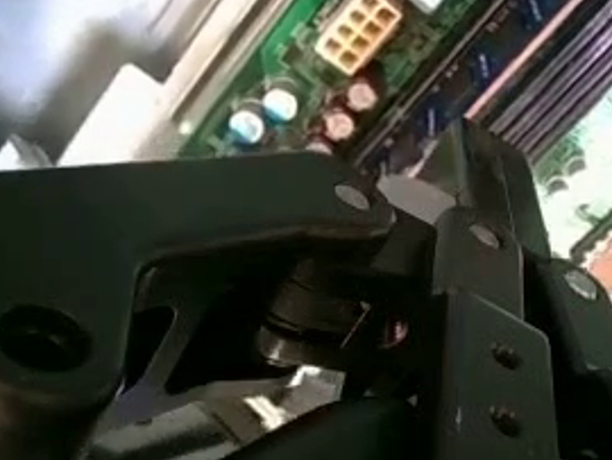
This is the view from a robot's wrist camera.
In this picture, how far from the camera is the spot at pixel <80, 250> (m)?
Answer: 0.083 m
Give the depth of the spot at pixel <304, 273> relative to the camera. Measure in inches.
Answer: 4.3 in
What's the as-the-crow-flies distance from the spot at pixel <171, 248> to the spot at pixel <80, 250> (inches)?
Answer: 0.4 in
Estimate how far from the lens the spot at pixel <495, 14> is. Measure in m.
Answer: 0.185 m
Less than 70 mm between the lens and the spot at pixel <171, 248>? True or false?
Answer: false
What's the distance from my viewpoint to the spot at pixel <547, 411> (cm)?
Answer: 8.4 cm
